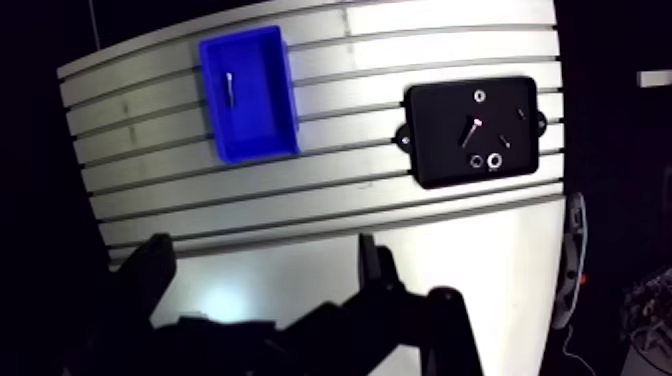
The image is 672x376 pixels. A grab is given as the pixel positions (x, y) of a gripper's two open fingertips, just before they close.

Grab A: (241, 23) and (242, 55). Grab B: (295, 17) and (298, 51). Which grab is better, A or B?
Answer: A

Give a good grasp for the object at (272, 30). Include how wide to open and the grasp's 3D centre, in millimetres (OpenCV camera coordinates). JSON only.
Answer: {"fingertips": [[269, 88], [307, 76]], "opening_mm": 51, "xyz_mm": [-55, -146, 464]}

